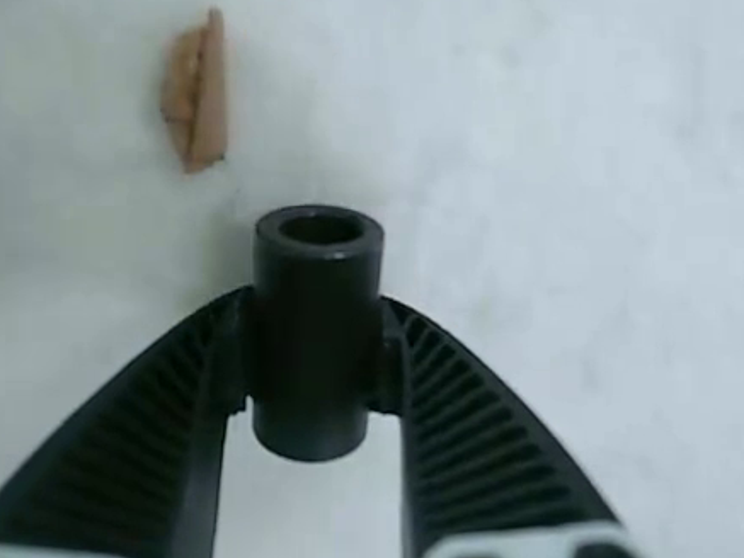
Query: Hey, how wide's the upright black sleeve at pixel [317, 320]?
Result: 22 mm
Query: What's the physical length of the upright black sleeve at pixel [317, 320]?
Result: 40 mm
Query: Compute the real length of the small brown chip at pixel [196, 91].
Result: 20 mm
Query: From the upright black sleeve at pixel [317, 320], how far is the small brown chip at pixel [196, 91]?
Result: 37 mm
